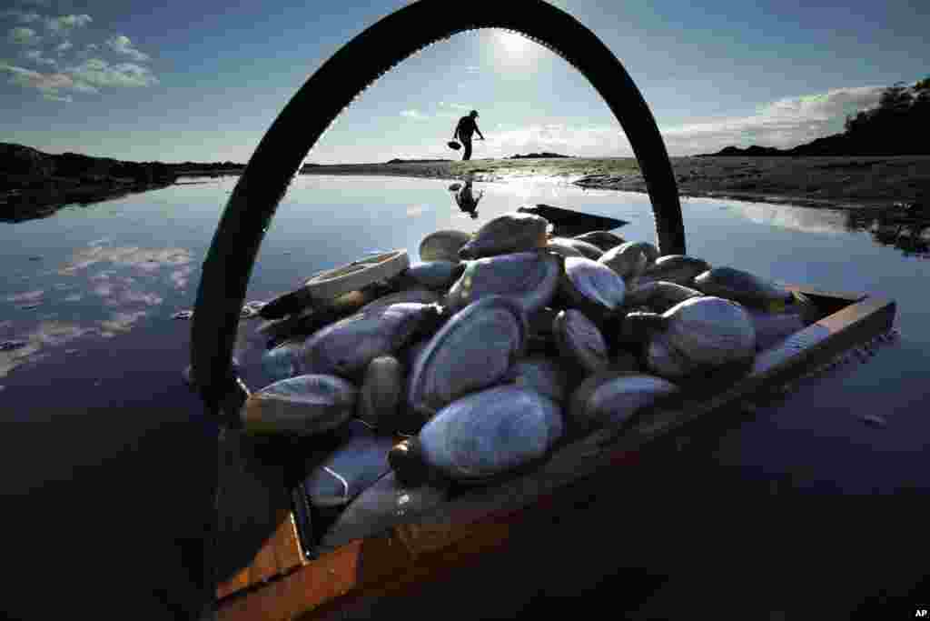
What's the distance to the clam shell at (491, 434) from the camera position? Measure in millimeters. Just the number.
272
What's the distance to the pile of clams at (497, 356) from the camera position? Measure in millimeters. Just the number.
329
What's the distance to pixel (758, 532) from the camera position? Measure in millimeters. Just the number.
272
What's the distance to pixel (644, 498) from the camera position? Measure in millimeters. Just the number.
276
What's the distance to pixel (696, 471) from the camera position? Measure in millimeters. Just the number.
301
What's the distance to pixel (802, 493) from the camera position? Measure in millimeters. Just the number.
300
